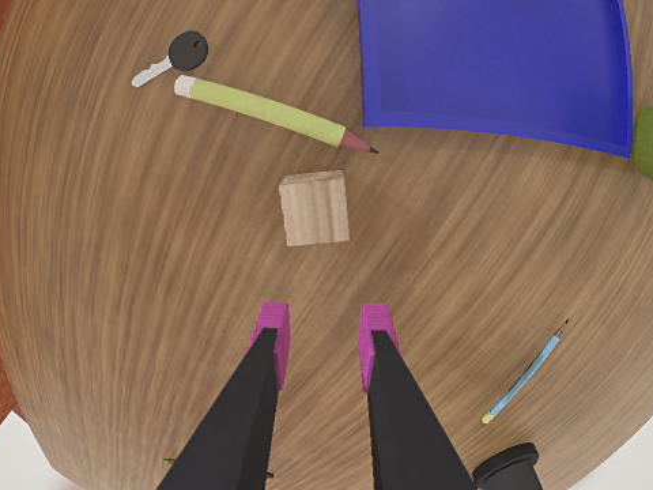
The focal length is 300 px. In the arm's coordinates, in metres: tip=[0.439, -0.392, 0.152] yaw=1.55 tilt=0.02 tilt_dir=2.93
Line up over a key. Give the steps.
Key: pixel (177, 57)
Spot straight below the gripper: (325, 260)
Error right in the image ~ -0.073 m
Error up in the image ~ 0.108 m
Image right, in the arm's axes = (cos(yaw), sin(yaw)) = (cos(1.55), sin(1.55)) = (0.021, 1.000)
Image up, in the arm's axes = (-sin(yaw), cos(yaw)) = (-1.000, 0.021)
Move = error right * image right + error up * image up = -0.073 * (0.021, 1.000) + 0.108 * (-1.000, 0.021) = (-0.110, -0.071) m
Target = tip + move = (0.439, -0.392) + (-0.110, -0.071) = (0.329, -0.463) m
Length of the move = sqrt((-0.110)**2 + (-0.071)**2) = 0.131 m
Already lined up (within 0.02 m)? 0.131 >= 0.02, so no
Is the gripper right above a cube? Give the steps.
Cube: pixel (314, 208)
Spot straight below the gripper: (325, 260)
Error right in the image ~ -0.005 m
Error up in the image ~ 0.036 m
Image right, in the arm's axes = (cos(yaw), sin(yaw)) = (cos(1.55), sin(1.55)) = (0.021, 1.000)
Image up, in the arm's axes = (-sin(yaw), cos(yaw)) = (-1.000, 0.021)
Move = error right * image right + error up * image up = -0.005 * (0.021, 1.000) + 0.036 * (-1.000, 0.021) = (-0.036, -0.004) m
Target = tip + move = (0.439, -0.392) + (-0.036, -0.004) = (0.403, -0.396) m
Length of the move = sqrt((-0.036)**2 + (-0.004)**2) = 0.036 m
Lined up (within 0.02 m)? 0.036 >= 0.02, so no
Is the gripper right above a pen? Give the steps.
Pen: pixel (270, 112)
Spot straight below the gripper: (325, 260)
Error right in the image ~ -0.025 m
Error up in the image ~ 0.076 m
Image right, in the arm's axes = (cos(yaw), sin(yaw)) = (cos(1.55), sin(1.55)) = (0.021, 1.000)
Image up, in the arm's axes = (-sin(yaw), cos(yaw)) = (-1.000, 0.021)
Move = error right * image right + error up * image up = -0.025 * (0.021, 1.000) + 0.076 * (-1.000, 0.021) = (-0.077, -0.023) m
Target = tip + move = (0.439, -0.392) + (-0.077, -0.023) = (0.362, -0.415) m
Length of the move = sqrt((-0.077)**2 + (-0.023)**2) = 0.080 m
Lined up (within 0.02 m)? 0.080 >= 0.02, so no
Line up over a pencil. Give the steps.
Pencil: pixel (525, 374)
Spot straight below the gripper: (325, 260)
Error right in the image ~ 0.166 m
Error up in the image ~ -0.101 m
Image right, in the arm's axes = (cos(yaw), sin(yaw)) = (cos(1.55), sin(1.55)) = (0.021, 1.000)
Image up, in the arm's axes = (-sin(yaw), cos(yaw)) = (-1.000, 0.021)
Move = error right * image right + error up * image up = 0.166 * (0.021, 1.000) + (-0.101) * (-1.000, 0.021) = (0.104, 0.164) m
Target = tip + move = (0.439, -0.392) + (0.104, 0.164) = (0.543, -0.228) m
Length of the move = sqrt(0.104**2 + 0.164**2) = 0.194 m
Already lined up (within 0.02 m)? 0.194 >= 0.02, so no
